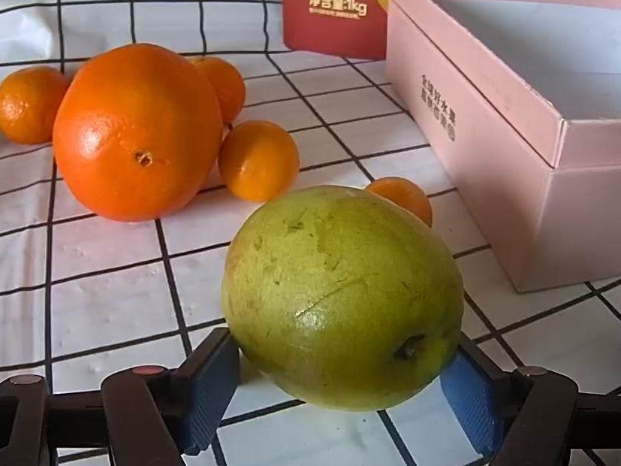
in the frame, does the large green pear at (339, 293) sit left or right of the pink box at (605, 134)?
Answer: left
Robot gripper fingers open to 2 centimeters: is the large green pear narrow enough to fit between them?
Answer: nope
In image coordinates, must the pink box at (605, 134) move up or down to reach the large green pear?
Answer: down
